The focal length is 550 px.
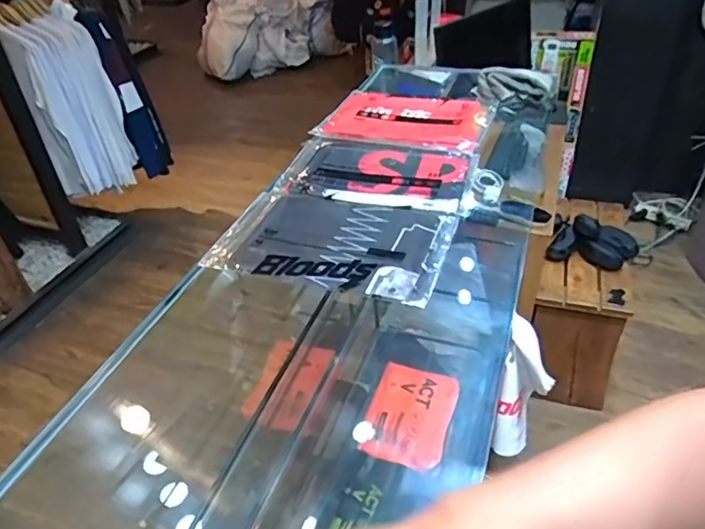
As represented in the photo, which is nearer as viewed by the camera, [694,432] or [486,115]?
[694,432]

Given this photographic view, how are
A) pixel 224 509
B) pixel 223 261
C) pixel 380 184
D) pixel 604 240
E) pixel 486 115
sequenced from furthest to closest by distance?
1. pixel 604 240
2. pixel 224 509
3. pixel 486 115
4. pixel 380 184
5. pixel 223 261

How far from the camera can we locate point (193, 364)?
228.1 cm

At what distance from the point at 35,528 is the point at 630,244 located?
7.216 feet

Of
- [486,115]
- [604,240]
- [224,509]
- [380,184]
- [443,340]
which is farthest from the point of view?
[604,240]

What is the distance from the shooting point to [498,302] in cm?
155.4

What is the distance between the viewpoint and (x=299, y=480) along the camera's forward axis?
4.945 feet

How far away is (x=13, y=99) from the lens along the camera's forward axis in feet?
7.971

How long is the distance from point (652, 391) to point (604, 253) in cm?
63.2

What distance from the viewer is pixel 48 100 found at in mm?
2492

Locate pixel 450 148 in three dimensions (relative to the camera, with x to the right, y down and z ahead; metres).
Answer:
(0.168, -0.199, 0.939)

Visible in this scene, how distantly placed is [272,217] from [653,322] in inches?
83.11

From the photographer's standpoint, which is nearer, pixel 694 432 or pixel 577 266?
pixel 694 432

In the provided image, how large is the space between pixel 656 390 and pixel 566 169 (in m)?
0.962

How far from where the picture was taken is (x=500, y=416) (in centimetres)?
150.1

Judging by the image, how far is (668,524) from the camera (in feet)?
1.167

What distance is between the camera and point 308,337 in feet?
5.103

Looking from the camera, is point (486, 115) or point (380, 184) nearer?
point (380, 184)

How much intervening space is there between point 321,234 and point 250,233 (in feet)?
0.331

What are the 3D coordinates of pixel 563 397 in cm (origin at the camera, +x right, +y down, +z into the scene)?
(78.0, 49.0, 203.3)

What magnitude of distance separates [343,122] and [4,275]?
210.3 cm

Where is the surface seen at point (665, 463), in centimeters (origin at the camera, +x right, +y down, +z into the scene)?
(20.4, 12.9, 35.8)

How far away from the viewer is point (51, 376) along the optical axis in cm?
227.8
